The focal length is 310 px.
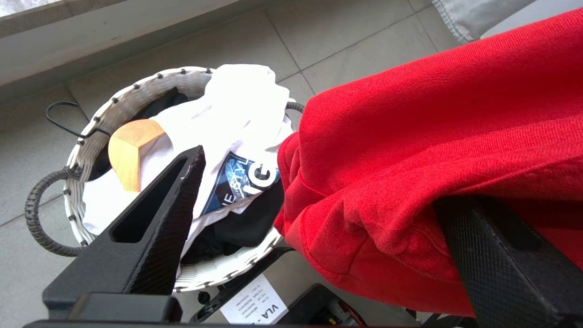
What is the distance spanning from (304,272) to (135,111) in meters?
0.448

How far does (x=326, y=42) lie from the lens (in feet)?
3.405

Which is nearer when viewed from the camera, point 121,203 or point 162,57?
point 121,203

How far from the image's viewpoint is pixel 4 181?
0.623 meters

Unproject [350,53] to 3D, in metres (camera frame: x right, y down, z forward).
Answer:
(0.206, -0.390, 1.074)

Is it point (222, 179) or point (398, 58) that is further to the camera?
point (398, 58)

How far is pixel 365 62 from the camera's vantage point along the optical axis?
1095 mm

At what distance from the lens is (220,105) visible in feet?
1.632

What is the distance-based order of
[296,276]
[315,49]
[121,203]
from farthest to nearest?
[315,49], [296,276], [121,203]

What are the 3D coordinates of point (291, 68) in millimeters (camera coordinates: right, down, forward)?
(-3, -303, 966)

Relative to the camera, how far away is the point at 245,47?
2.959ft

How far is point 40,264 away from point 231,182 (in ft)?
1.587

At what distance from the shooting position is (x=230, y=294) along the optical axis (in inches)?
21.90

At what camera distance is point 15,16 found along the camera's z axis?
0.454 metres

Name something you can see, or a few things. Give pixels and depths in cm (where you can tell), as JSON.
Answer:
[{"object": "basket", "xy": [95, 127], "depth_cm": 44.0}, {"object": "garment", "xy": [433, 136]}]

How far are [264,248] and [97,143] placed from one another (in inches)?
12.14

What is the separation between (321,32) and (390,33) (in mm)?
303

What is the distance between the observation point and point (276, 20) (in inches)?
37.98
